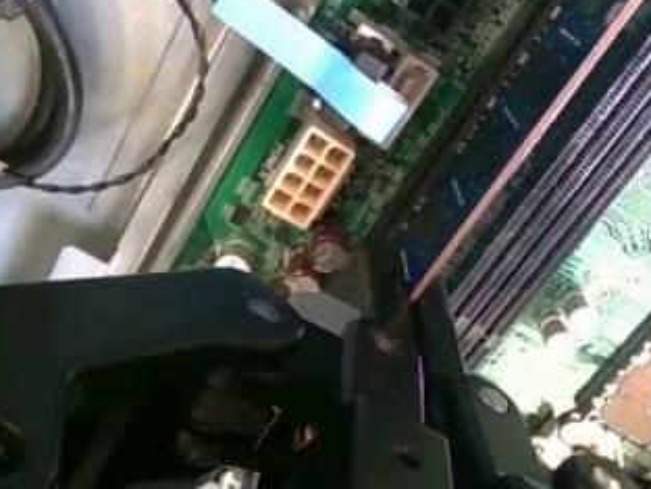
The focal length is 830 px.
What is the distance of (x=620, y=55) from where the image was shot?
15.0 cm

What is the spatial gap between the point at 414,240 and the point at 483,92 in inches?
1.15

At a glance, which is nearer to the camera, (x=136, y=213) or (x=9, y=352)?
(x=9, y=352)

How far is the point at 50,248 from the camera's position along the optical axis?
189 millimetres

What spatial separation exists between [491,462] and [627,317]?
0.087 m

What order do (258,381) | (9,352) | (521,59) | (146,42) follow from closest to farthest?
(9,352) → (258,381) → (521,59) → (146,42)

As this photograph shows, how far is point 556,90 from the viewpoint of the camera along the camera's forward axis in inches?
5.10

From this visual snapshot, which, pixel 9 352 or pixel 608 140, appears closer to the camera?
pixel 9 352

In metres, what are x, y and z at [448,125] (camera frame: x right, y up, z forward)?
(0.023, 0.022, 0.155)

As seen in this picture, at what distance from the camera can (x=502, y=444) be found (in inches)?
4.28

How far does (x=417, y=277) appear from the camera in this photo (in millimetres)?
144

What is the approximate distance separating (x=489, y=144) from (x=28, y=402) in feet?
0.300

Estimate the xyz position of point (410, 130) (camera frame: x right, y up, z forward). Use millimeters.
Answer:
(16, 21, 158)

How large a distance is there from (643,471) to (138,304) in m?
0.145

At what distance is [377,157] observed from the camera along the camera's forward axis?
161 millimetres

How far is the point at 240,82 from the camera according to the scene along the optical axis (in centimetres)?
16.8

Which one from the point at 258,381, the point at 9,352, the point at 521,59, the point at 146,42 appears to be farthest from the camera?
the point at 146,42

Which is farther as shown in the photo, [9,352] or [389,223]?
[389,223]

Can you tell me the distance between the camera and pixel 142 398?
0.095 m

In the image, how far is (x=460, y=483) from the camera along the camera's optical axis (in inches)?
4.06

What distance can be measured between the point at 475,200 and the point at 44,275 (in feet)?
0.347

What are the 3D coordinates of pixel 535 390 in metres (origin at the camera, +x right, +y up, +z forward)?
(0.048, -0.033, 0.185)

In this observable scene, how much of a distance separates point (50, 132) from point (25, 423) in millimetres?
110
